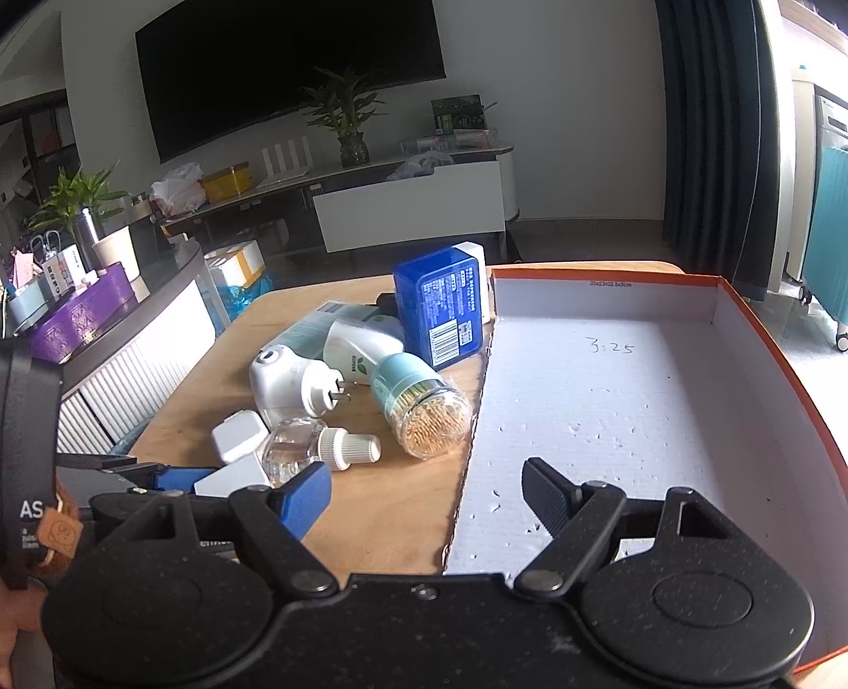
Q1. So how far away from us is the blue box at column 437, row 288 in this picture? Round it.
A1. Roughly 27 centimetres.

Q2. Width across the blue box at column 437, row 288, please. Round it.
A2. I'd estimate 6 centimetres.

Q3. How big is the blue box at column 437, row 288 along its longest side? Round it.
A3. I'd put the blue box at column 437, row 288 at 9 centimetres.

